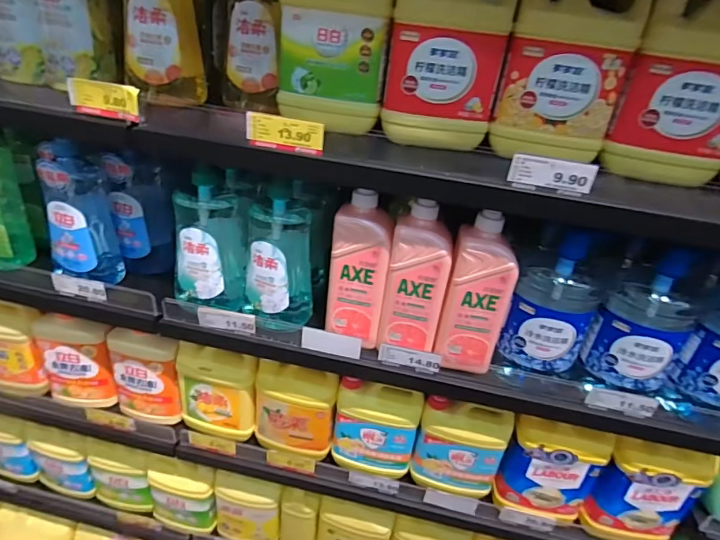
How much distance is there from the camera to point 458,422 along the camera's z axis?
747 mm

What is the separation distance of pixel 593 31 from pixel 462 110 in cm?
17.4

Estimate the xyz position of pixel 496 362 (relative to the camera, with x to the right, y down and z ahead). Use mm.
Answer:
(205, 138, 685)

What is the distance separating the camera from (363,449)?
0.80 metres

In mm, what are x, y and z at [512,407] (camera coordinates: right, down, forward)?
(236, 213, 710)

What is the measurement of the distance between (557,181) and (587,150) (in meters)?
0.13

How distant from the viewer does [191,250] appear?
0.68 m

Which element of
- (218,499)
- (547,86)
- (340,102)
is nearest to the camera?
(547,86)

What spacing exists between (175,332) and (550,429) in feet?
1.99

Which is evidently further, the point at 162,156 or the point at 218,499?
the point at 218,499

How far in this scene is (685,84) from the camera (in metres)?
0.54

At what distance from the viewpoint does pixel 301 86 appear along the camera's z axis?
61.8 centimetres

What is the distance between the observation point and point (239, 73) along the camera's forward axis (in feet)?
2.21

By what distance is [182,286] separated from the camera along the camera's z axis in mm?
721

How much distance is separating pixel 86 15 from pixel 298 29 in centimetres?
30.3

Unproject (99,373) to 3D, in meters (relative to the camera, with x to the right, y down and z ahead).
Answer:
(-0.487, 0.194, 0.856)

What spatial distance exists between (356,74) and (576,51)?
268mm

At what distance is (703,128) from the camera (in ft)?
1.80

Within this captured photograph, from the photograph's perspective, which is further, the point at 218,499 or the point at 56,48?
the point at 218,499

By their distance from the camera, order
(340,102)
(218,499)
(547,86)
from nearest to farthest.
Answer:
(547,86) → (340,102) → (218,499)

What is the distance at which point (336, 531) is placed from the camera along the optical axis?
0.92 metres

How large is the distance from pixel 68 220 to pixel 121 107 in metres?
0.24

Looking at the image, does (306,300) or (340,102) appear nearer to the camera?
(340,102)
